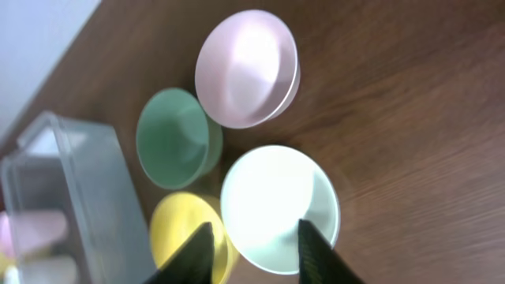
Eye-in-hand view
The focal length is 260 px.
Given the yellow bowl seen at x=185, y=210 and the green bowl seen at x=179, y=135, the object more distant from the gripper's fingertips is the green bowl.
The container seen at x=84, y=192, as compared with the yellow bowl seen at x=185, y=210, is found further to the left in the image.
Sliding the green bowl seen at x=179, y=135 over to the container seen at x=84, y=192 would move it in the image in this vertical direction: down.
